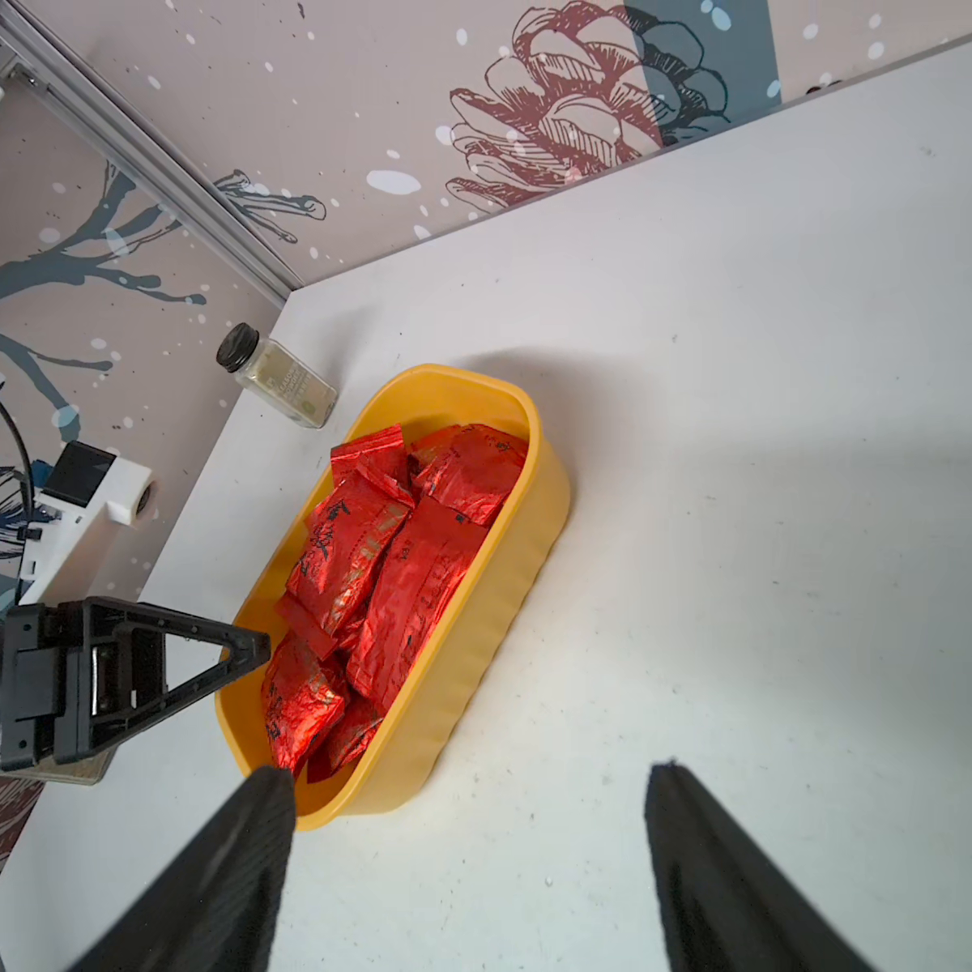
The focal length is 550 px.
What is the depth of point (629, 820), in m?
0.24
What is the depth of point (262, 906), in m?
0.09
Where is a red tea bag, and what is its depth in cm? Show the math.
Location: (432, 552)
Endpoints: (355, 689), (454, 512)
Apparent size = √((454 − 355)² + (689 − 512)²) = 203 px
Real size ≈ 10.6 cm
Depth = focal length × real size / apparent size = 550 × 10.6 / 203 = 28.7 cm
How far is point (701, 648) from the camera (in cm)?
25.0
